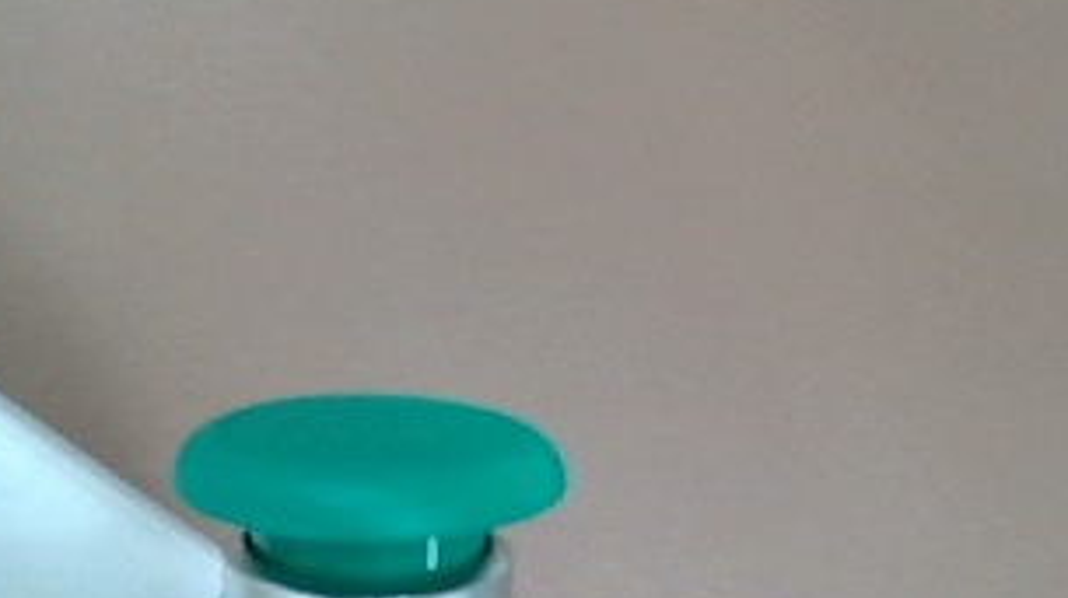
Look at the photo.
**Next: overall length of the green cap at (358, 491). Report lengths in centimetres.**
3.8

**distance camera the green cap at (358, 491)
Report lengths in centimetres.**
13.0

